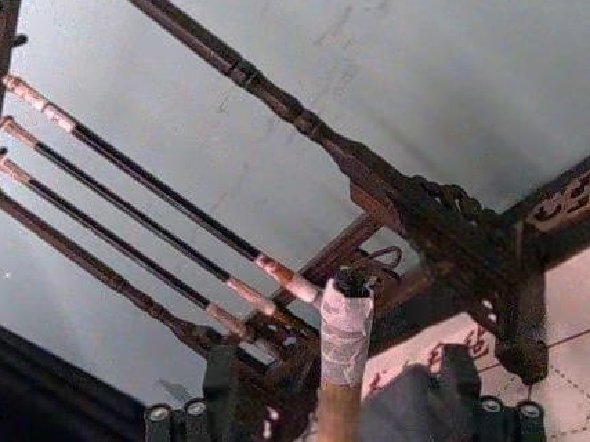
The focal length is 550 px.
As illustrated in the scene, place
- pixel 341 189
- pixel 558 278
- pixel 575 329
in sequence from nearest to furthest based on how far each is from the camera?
pixel 575 329
pixel 558 278
pixel 341 189

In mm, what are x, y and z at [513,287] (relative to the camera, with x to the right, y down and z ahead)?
(116, 36, 287)

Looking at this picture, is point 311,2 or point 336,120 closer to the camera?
point 311,2

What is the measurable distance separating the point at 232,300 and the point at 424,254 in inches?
15.20

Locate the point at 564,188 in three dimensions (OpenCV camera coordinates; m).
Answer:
(0.173, -0.021, 0.341)

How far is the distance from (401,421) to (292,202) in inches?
11.12

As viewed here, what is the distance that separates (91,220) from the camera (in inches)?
15.45

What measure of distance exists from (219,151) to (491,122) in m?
0.23

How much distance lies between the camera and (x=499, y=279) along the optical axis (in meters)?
0.29

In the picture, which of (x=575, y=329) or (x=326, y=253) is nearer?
(x=575, y=329)

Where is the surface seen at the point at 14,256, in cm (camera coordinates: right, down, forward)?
(-39.4, 4.9, 77.9)

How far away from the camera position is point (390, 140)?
40.2 cm

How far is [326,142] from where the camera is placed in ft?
0.91

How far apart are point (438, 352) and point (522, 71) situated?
18.8 centimetres

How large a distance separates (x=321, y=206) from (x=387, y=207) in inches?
7.88

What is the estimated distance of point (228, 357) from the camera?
160 mm

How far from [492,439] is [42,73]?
491 millimetres

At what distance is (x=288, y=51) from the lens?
0.38 meters

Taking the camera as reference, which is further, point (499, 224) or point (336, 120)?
point (336, 120)

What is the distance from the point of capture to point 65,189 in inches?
23.62

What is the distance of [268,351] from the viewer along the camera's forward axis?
1.341 feet

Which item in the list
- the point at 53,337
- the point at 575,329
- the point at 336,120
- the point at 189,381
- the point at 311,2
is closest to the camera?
the point at 575,329

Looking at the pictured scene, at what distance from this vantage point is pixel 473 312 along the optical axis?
266 mm
